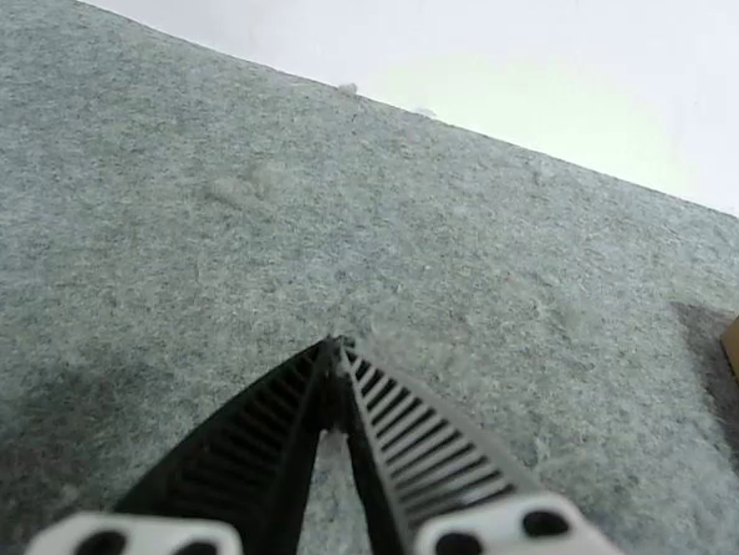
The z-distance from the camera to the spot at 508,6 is 0.38 metres.
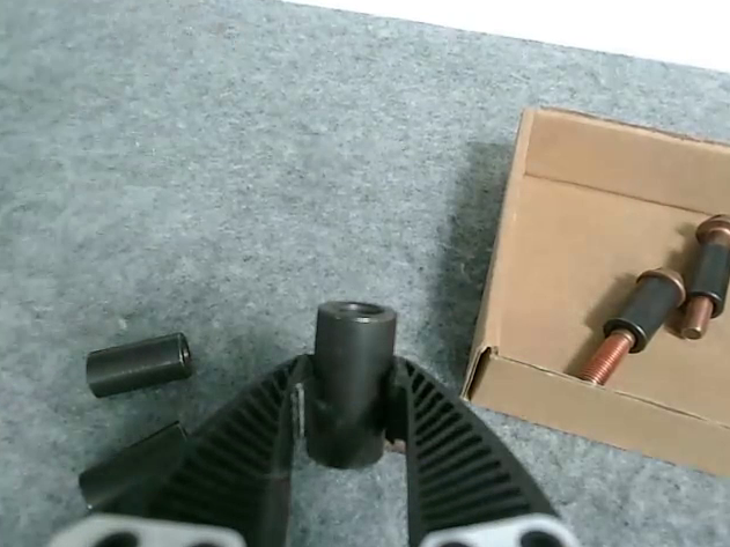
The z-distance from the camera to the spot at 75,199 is 0.26 metres.
